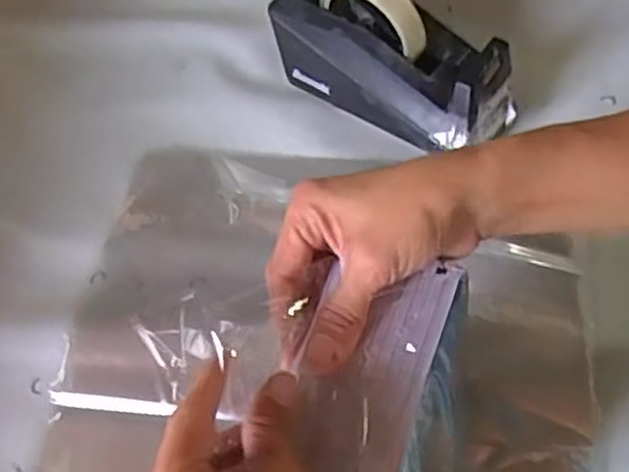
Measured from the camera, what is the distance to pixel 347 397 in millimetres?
309

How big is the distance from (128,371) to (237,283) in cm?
10.8

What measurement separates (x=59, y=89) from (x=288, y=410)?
21.08 inches

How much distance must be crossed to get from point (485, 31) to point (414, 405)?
1.553ft

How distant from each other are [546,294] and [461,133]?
144 millimetres

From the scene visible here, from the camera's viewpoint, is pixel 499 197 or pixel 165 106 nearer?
pixel 499 197

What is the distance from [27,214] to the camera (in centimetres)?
65.2

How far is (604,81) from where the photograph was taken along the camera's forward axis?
621 mm

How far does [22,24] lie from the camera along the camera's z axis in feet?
2.520

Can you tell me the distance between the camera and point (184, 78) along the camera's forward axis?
2.305 feet

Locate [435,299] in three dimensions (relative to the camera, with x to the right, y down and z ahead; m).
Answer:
(0.056, 0.030, 0.325)

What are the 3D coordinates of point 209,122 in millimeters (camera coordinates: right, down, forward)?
(-93, -102, 678)

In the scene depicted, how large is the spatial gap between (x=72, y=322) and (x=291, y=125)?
247 mm

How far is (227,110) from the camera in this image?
2.227ft

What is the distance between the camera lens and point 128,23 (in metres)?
0.744

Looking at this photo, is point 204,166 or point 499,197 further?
point 204,166

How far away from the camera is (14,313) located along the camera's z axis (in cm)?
59.6

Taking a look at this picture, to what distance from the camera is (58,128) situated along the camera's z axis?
0.706 meters

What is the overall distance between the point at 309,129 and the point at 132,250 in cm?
18.3

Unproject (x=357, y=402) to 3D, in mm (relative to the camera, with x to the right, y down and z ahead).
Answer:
(20, 73, 308)
